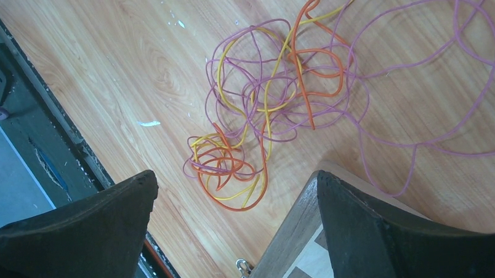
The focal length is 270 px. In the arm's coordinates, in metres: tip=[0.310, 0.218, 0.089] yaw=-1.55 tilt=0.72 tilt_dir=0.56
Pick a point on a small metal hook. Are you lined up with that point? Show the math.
Small metal hook: at (244, 267)
Spot straight below the gripper: (277, 144)
Error right in the picture ≈ -0.035 m
Error up in the picture ≈ -0.137 m
Picture right, in the arm's axes = (cos(yaw), sin(yaw)) = (cos(-1.55), sin(-1.55)) = (0.021, -1.000)
Picture up, in the arm's axes = (-sin(yaw), cos(yaw)) = (1.000, 0.021)
Move = error right * picture right + error up * picture up = -0.035 * (0.021, -1.000) + (-0.137) * (1.000, 0.021) = (-0.138, 0.032) m
Target = tip + move = (0.310, 0.218) + (-0.138, 0.032) = (0.172, 0.250) m
Distance to move = sqrt((-0.138)^2 + 0.032^2) = 0.142 m
Lined up (within 0.02 m)? 0.142 >= 0.02, so no
